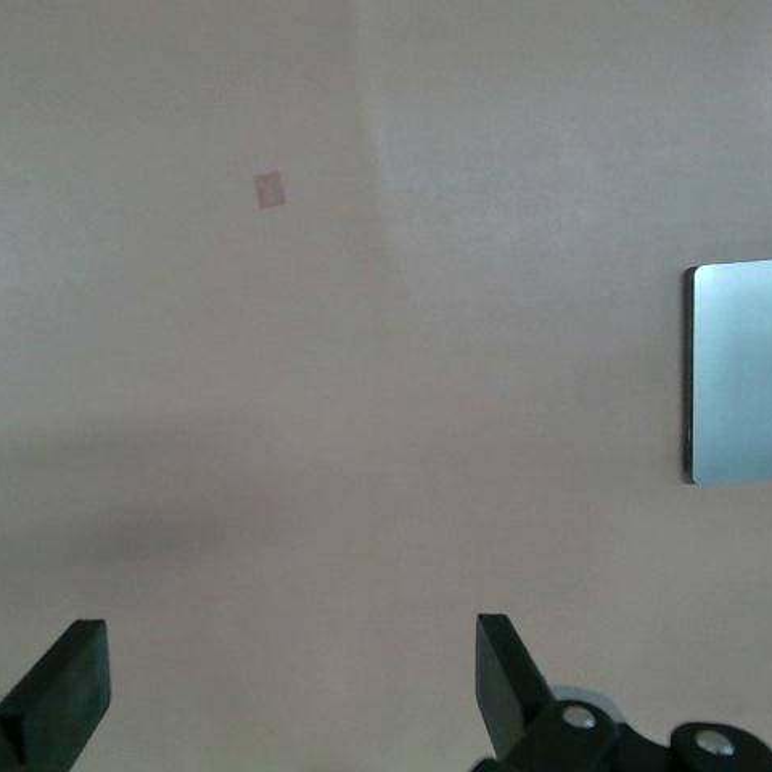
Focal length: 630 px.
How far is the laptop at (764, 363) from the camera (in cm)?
60.7
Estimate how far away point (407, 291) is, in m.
0.572
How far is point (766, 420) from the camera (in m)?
0.594
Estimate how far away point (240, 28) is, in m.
0.534
